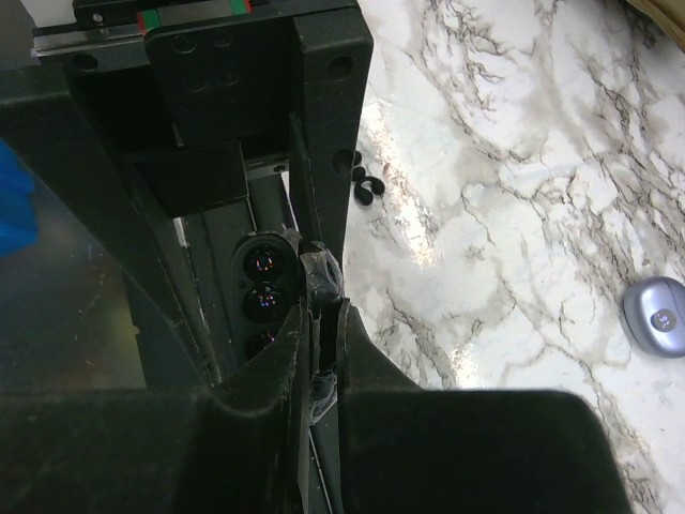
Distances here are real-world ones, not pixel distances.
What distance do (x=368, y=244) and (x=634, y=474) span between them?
27.6cm

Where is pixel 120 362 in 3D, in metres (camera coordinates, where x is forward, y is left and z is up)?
(0.362, 0.195, -0.090)

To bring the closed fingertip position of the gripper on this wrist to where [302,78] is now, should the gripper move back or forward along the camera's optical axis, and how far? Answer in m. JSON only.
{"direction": "back", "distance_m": 0.029}

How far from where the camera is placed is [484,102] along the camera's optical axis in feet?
1.23

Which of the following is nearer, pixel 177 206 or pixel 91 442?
pixel 91 442

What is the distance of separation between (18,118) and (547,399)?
0.403 feet

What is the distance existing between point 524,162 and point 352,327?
31.0 centimetres

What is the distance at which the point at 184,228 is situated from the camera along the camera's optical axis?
1.233 feet

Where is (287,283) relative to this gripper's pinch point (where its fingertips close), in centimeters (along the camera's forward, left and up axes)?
(0.3, 1.5, 1.1)

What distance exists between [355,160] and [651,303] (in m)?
0.26

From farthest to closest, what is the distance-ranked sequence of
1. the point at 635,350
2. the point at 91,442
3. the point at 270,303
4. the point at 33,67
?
the point at 635,350 > the point at 270,303 > the point at 33,67 > the point at 91,442

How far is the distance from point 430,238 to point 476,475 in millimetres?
339

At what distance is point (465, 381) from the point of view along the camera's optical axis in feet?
1.12

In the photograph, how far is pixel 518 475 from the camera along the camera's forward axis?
30mm

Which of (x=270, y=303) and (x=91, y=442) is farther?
(x=270, y=303)

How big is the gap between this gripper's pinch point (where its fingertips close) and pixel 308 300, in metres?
0.02

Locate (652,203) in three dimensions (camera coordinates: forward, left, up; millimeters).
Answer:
(353, -261, 47)

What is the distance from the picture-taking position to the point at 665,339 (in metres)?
0.31

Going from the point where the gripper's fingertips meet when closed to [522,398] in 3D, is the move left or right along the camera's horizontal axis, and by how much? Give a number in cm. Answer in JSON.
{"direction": "right", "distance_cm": 2.0}

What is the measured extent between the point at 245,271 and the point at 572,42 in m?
0.39

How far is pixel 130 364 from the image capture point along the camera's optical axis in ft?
1.19

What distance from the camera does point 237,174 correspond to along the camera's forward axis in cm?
17.5

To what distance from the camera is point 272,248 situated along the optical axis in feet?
0.49

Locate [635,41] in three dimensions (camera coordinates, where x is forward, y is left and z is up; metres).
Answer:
(0.374, -0.261, 0.196)

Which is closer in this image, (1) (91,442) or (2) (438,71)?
(1) (91,442)

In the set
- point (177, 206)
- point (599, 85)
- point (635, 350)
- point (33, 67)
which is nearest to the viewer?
point (33, 67)

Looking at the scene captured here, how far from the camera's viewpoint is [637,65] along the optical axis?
0.37m
